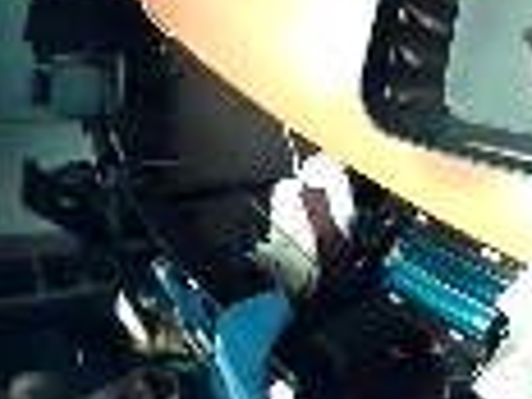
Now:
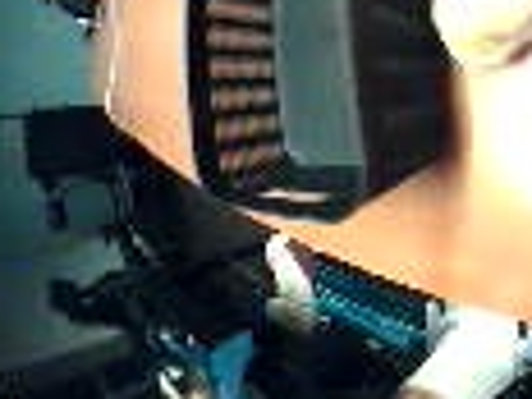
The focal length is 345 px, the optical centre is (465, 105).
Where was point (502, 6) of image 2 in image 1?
out of view
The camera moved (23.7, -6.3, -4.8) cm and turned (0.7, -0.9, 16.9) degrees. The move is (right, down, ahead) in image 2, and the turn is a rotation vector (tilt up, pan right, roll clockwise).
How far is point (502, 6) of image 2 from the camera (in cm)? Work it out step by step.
Same point in image 1: out of view, so can't triangulate
Estimated depth ≈ 23.1 cm
